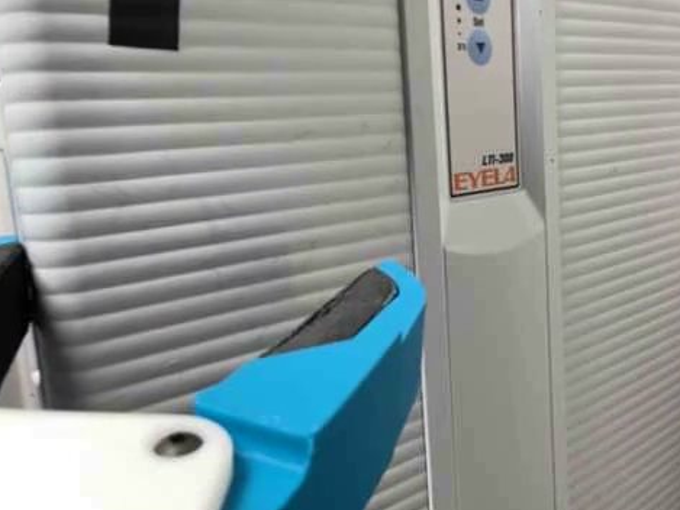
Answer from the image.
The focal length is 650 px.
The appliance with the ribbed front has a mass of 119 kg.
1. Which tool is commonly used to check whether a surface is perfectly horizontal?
A spirit level
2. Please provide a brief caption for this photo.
Robot gripper before an EYELA appliance
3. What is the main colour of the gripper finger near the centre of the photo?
The gripper finger is mainly bright blue.
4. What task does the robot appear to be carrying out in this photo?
The gripper appears to be approaching the front of a laboratory appliance, possibly to open it.
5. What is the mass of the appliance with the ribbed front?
119 kg
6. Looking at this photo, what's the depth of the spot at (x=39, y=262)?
14.1 centimetres.
